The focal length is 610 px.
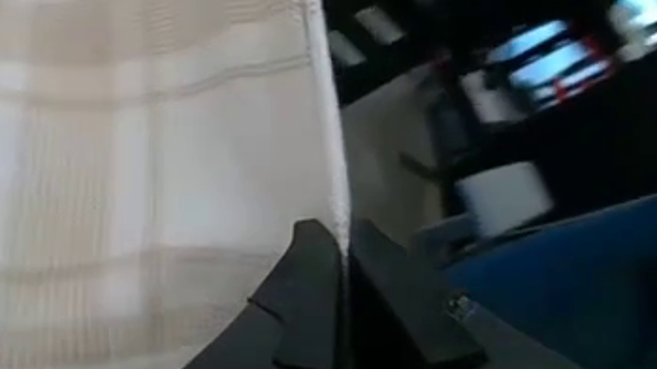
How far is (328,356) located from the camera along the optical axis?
0.208 ft

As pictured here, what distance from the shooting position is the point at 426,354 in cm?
6.3

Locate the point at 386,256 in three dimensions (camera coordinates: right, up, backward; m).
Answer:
(0.008, -0.010, -0.089)

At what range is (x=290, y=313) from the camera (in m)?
0.071

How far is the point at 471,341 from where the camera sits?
6.6cm

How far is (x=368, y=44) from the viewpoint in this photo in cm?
58.9

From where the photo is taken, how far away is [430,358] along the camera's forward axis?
0.206ft

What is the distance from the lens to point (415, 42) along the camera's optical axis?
58.7 centimetres

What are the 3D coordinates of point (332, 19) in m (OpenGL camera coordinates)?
(0.003, 0.155, -0.570)

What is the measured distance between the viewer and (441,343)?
66 millimetres

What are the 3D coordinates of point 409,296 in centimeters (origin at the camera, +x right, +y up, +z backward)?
(1.0, -1.4, -7.6)

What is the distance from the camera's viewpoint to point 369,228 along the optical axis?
0.100 metres
